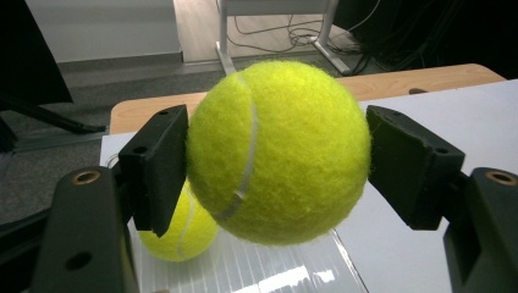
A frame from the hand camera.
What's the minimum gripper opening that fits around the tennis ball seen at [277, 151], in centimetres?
6.6 centimeters.
